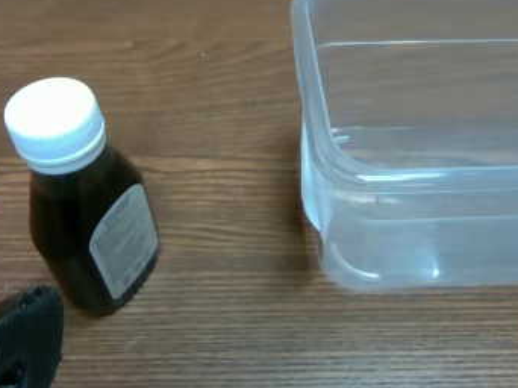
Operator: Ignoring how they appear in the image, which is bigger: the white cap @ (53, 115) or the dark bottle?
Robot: the dark bottle
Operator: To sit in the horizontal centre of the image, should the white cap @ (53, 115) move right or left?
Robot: right
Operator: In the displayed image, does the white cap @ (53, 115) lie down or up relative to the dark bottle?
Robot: up
